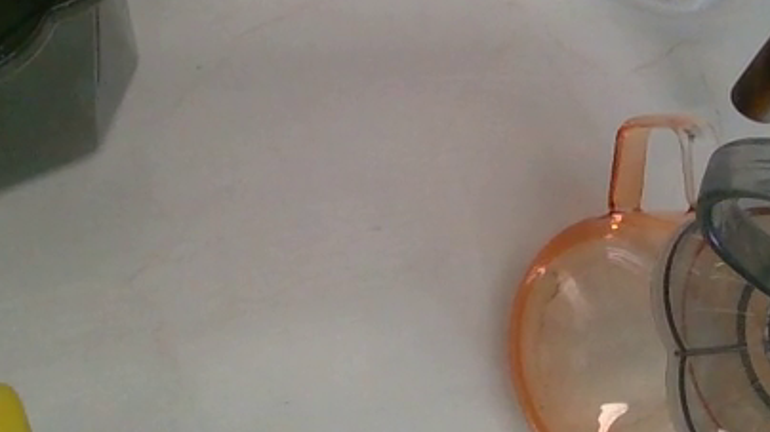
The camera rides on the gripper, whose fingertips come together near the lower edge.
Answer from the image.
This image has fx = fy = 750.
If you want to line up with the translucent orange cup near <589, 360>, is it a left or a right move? right
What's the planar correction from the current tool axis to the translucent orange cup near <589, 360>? right by 2.8 in and down by 4.9 in
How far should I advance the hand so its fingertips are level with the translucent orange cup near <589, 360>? 5.8 in
